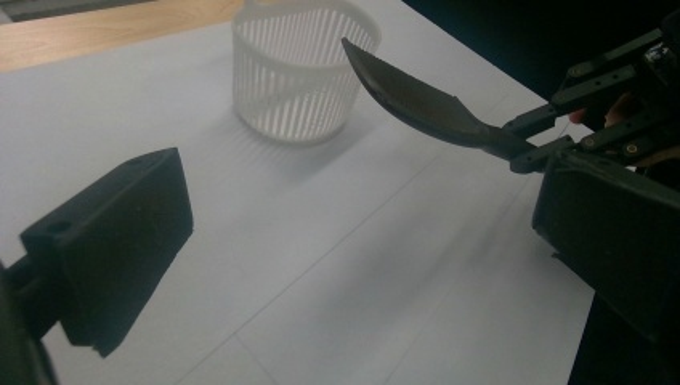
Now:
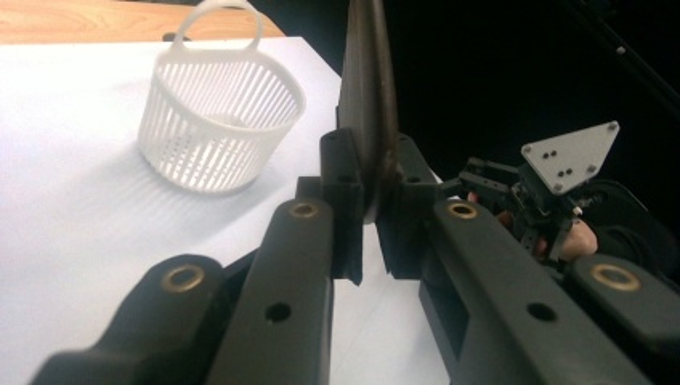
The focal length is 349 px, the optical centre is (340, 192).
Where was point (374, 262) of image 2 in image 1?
[480, 198]
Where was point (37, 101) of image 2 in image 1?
[156, 83]
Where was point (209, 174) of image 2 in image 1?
[300, 123]
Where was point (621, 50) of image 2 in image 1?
out of view
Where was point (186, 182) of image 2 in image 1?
[279, 133]
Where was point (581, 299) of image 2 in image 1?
on the gripper
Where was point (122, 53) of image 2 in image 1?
[215, 33]
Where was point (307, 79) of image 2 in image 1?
[389, 25]
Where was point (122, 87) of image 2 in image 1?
[218, 61]
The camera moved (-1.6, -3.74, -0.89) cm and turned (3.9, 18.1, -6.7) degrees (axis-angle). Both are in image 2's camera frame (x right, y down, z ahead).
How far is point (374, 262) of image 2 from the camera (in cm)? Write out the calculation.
In image 1: (480, 198)
Lens distortion: small
With the camera's turn undone = (480, 198) rotated by (-3.9, -18.1, 6.7) degrees = (361, 230)
Parallax in y = 230 - 262 = -32 px
Pixels from centre = 230 - 192 = 38 px
Depth = (focal length * move down - pixels from centre * move ahead) / parallax = (349 * (-3.74) - 38 * (-0.89)) / (-32) = (-1305.26 - (-33.82)) / (-32) = -1271.44 / (-32) = 39.7 cm
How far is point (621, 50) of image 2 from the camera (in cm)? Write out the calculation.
In image 1: out of view, so can't triangulate
Depth ~ 94.4 cm
